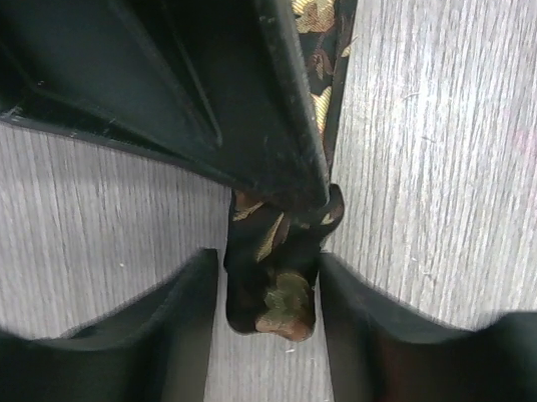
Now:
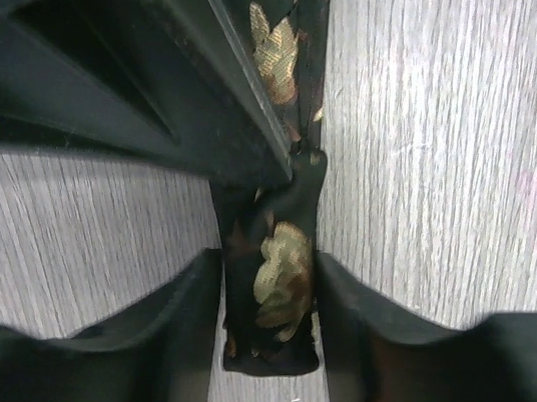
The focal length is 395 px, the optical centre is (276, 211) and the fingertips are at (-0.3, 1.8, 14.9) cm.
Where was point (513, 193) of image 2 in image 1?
[509, 150]
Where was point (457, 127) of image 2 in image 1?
[460, 81]
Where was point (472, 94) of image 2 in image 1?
[475, 50]
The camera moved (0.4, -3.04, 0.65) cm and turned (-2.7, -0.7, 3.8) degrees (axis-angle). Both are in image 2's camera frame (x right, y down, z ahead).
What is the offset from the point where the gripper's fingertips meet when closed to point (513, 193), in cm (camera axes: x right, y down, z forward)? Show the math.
Match in image 1: (509, 150)
Lens distortion: small
With the camera's turn undone = (509, 150) rotated by (2.7, 0.7, -3.8) degrees = (513, 114)
Shift in y = 114 − 193 = -79 px
Pixels from centre = 114 − 211 = -97 px
Depth = (focal length × move down − pixels from centre × move ahead) / shift = (395 × (-3.04) − (-97) × 0.65) / (-79) = (-1200.8 − (-63.05)) / (-79) = -1137.75 / (-79) = 14.4 cm
Right of the camera = (x − centre x) × depth / focal length = (513 − 276) × 14.4 / 395 = 8.6 cm
Down from the camera = (y − centre y) × depth / focal length = (193 − 211) × 14.4 / 395 = -0.7 cm
Offset = (right, down, depth) − fingertips = (8.6, -0.7, 14.4) − (-0.3, 1.8, 14.9) = (8.9, -2.5, -0.5) cm
Would closing now pinch that exact spot? no
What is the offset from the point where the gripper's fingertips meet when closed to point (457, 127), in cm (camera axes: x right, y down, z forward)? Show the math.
Match in image 1: (460, 81)
Lens distortion: small
With the camera's turn undone = (460, 81) rotated by (2.7, 0.7, -3.8) degrees = (459, 47)
Shift in y = 47 − 127 = -80 px
Pixels from centre = 47 − 211 = -164 px
Depth = (focal length × move down − pixels from centre × move ahead) / shift = (395 × (-3.04) − (-164) × 0.65) / (-80) = (-1200.8 − (-106.6)) / (-80) = -1094.2 / (-80) = 13.7 cm
Right of the camera = (x − centre x) × depth / focal length = (457 − 276) × 13.7 / 395 = 6.3 cm
Down from the camera = (y − centre y) × depth / focal length = (127 − 211) × 13.7 / 395 = -2.9 cm
Offset = (right, down, depth) − fingertips = (6.3, -2.9, 13.7) − (-0.3, 1.8, 14.9) = (6.6, -4.7, -1.2) cm
Would closing now pinch that exact spot? no
